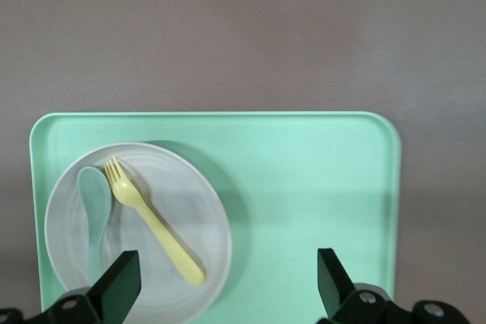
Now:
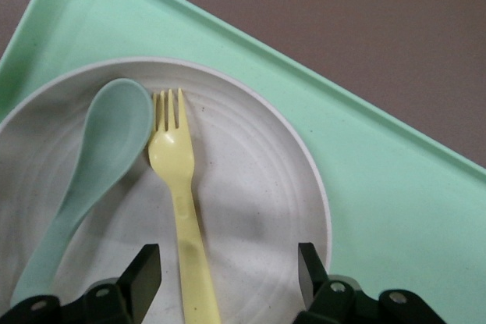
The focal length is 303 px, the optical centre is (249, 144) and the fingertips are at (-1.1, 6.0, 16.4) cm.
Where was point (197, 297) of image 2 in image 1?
[176, 257]
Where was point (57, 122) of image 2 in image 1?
[69, 202]
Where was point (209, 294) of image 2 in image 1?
[181, 253]
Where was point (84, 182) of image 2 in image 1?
[94, 226]
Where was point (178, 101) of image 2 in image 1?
[115, 164]
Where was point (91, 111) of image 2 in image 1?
[79, 190]
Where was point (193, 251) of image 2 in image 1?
[163, 236]
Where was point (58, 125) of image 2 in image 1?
[70, 203]
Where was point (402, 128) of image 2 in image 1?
[236, 113]
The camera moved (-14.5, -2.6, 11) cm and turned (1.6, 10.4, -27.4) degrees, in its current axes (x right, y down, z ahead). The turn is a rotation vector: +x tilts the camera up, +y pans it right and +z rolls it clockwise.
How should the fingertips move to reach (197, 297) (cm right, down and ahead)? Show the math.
Same point in image 1: (176, 257)
Lens distortion: small
Without the rotation = (176, 257) rotated by (-1.6, -10.4, 27.4) degrees = (64, 212)
Shift in x = 64 - 197 = -133 px
Pixels from centre = 64 - 249 = -185 px
Depth = (focal length * move right - pixels from centre * move ahead) / shift = (303 * (-14.5) - (-185) * 11) / (-133) = (-4393.5 - (-2035)) / (-133) = -2358.5 / (-133) = 17.7 cm
Right of the camera = (x - centre x) * depth / focal length = (197 - 249) * 17.7 / 303 = -3.0 cm
Down from the camera = (y - centre y) * depth / focal length = (297 - 144) * 17.7 / 303 = 8.9 cm
From the fingertips = (right, down, depth) - fingertips = (-3.0, 8.9, 17.7) - (-1.1, 6.0, 16.4) = (-1.9, 2.9, 1.3) cm
Would closing now pinch that exact spot? no
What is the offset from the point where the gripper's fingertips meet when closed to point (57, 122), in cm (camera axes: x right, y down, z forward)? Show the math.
Same point in image 1: (69, 202)
Lens distortion: small
Without the rotation = (69, 202) rotated by (-1.6, -10.4, 27.4) degrees = (-24, 103)
Shift in x = -24 - 57 = -81 px
Pixels from centre = -24 - 249 = -273 px
Depth = (focal length * move right - pixels from centre * move ahead) / shift = (303 * (-14.5) - (-273) * 11) / (-81) = (-4393.5 - (-3003)) / (-81) = -1390.5 / (-81) = 17.2 cm
Right of the camera = (x - centre x) * depth / focal length = (57 - 249) * 17.2 / 303 = -10.9 cm
Down from the camera = (y - centre y) * depth / focal length = (122 - 144) * 17.2 / 303 = -1.2 cm
From the fingertips = (right, down, depth) - fingertips = (-10.9, -1.2, 17.2) - (-1.1, 6.0, 16.4) = (-9.8, -7.2, 0.8) cm
Would closing now pinch that exact spot? no
